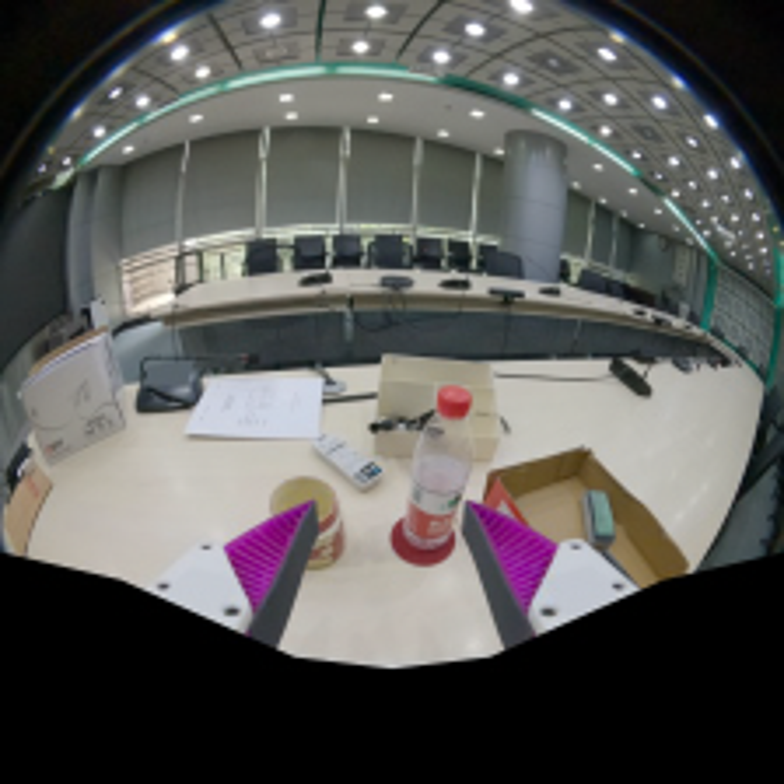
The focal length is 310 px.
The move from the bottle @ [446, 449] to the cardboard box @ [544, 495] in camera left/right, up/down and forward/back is 0.208m to the right, 0.125m down and 0.184m forward.
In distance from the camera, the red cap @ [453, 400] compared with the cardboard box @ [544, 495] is closer.
